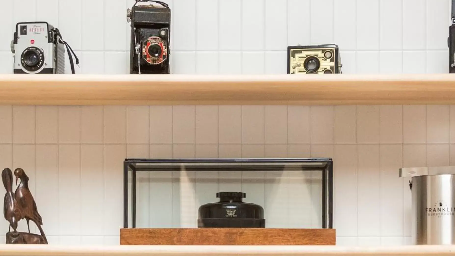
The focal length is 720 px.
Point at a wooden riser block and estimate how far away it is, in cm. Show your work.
Location: (225, 236)
Edges: (120, 235), (334, 236)
Size in the image = √((334 − 120)² + (236 − 235)²) = 214 px
Actual size ≈ 40.6 cm
Distance = focal length × actual size / size in the image = 720 × 40.6 / 214 = 136.6 cm
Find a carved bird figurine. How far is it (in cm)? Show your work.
Location: (27, 202)
Edges: (16, 168), (44, 242)
Size in the image = √((44 − 16)² + (242 − 168)²) = 79 px
Actual size ≈ 15.7 cm
Distance = focal length × actual size / size in the image = 720 × 15.7 / 79 = 143.1 cm
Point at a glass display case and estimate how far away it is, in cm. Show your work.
Location: (223, 192)
Edges: (123, 192), (331, 192)
Size in the image = 331 − 123 = 208 px
Actual size ≈ 40.7 cm
Distance = focal length × actual size / size in the image = 720 × 40.7 / 208 = 140.9 cm
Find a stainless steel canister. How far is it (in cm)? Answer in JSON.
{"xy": [446, 204], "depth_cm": 139.5}
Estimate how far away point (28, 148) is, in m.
1.556
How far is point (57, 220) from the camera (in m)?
1.545
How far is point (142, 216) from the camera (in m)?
1.430
